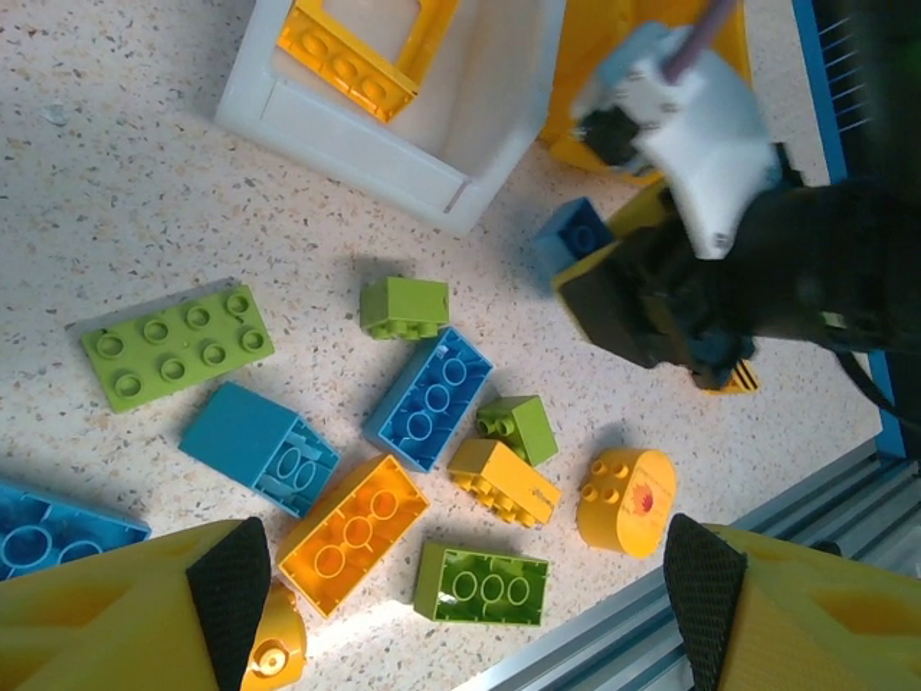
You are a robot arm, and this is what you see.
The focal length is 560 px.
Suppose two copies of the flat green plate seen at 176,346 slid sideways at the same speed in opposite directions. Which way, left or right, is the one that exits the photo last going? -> right
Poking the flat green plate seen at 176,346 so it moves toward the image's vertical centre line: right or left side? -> left
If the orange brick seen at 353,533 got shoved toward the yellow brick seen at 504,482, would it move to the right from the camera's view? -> yes
